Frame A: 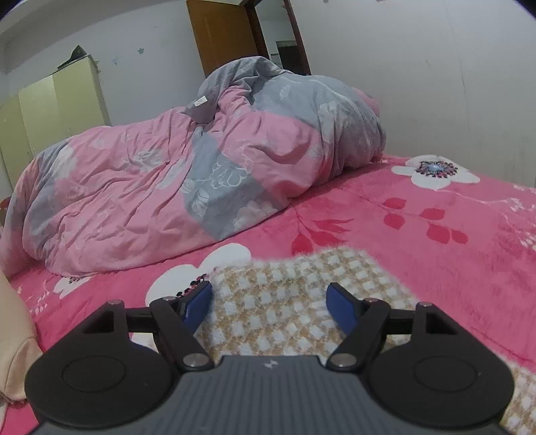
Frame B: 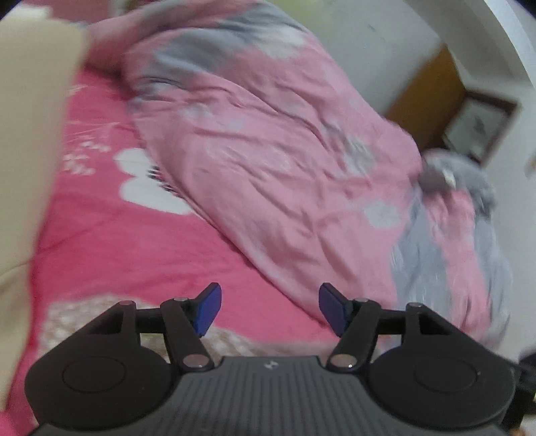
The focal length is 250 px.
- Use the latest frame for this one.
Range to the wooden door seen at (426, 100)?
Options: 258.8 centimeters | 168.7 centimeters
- 168.7 centimeters
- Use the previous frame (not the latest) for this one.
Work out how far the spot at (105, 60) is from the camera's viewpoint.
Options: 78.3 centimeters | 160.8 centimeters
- 160.8 centimeters
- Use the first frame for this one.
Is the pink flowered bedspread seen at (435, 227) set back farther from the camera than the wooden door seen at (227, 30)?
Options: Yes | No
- No
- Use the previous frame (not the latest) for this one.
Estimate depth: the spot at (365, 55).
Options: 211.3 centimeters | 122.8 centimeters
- 122.8 centimeters
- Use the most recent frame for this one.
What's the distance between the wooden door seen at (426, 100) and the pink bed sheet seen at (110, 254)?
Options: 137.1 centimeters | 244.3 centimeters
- 244.3 centimeters
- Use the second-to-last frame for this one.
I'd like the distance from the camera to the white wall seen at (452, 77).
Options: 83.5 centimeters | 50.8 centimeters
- 83.5 centimeters
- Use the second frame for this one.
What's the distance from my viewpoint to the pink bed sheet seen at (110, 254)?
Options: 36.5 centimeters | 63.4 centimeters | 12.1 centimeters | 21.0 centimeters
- 21.0 centimeters
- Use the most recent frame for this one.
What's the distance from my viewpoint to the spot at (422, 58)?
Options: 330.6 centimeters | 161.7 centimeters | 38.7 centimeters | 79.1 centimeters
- 161.7 centimeters
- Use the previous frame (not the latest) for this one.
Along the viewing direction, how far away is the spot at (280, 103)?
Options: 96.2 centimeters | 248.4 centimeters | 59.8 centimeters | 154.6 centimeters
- 59.8 centimeters
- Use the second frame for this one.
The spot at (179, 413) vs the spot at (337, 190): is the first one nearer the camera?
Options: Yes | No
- Yes
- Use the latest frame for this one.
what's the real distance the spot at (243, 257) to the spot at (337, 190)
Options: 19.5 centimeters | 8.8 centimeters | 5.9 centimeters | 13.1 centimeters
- 19.5 centimeters
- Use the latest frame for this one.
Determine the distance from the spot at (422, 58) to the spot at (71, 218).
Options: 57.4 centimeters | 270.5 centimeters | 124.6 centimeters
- 270.5 centimeters
